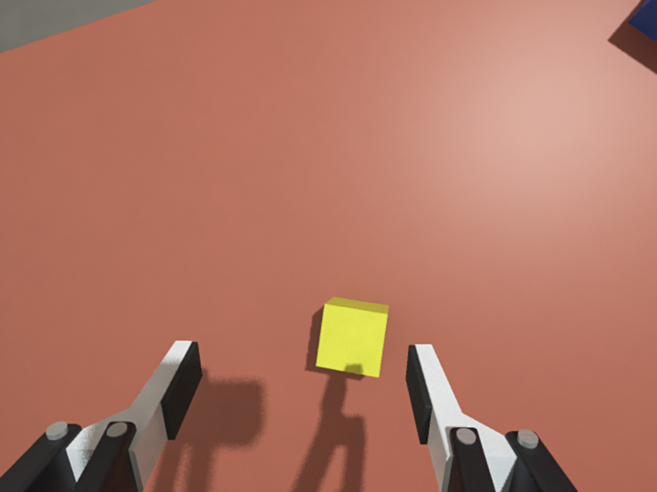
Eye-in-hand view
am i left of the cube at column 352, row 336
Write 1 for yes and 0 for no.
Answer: 1
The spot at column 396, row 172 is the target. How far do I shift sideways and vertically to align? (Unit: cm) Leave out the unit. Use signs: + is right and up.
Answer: [+4.7, +3.5]
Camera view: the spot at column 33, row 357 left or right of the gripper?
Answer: left
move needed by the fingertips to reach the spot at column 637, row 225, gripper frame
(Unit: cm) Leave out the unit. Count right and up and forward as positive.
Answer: [+17.8, +1.2, +10.4]
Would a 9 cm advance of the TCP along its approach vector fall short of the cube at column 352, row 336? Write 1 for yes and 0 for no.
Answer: 0
